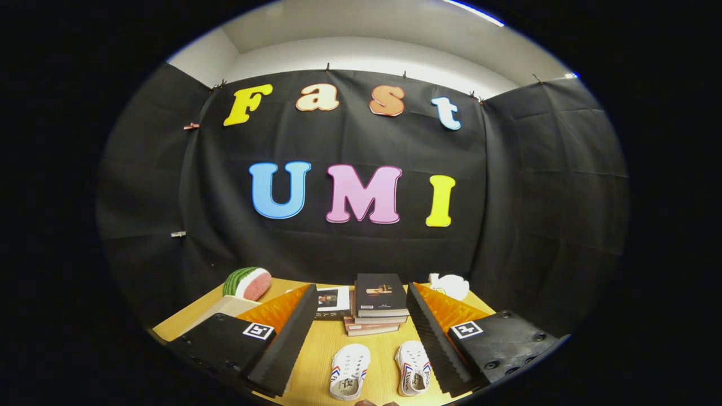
Input: What distance separates point (232, 104) from the camera in cm? Number only.
Output: 77.2
Input: What distance separates point (299, 100) from the camera in cm? Number only.
Output: 85.3
Input: Now determine: point (514, 261) or point (335, 291), which is farther from the camera?
Output: point (514, 261)
Input: What is the depth value of point (414, 254) in cm? Number only.
Output: 98.1
Input: How far does the camera sit from point (371, 279) in cm? Number only.
Output: 64.9
Input: How far does point (376, 327) lie from the point of view of this shot in cm? Number only.
Output: 44.4
Input: Please compute the straight-line distance between point (376, 327) and point (299, 100). Give it in cm. Number only.
Output: 128.5
Input: How far is it from point (371, 279) over to point (335, 291) in cm? Number only.
Output: 14.7
